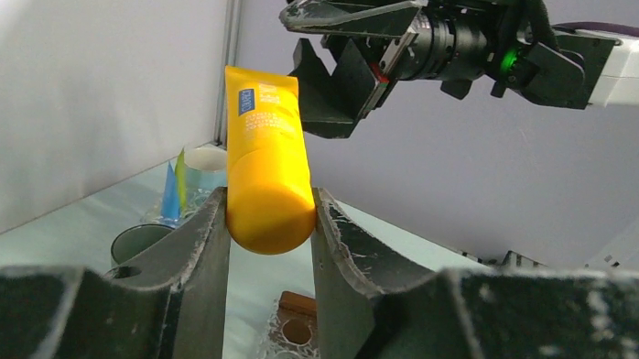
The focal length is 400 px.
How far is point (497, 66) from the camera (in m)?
0.313
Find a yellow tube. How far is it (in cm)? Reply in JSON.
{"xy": [270, 201], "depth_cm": 12.4}
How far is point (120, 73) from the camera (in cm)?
72.3
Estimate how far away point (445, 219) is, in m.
0.833
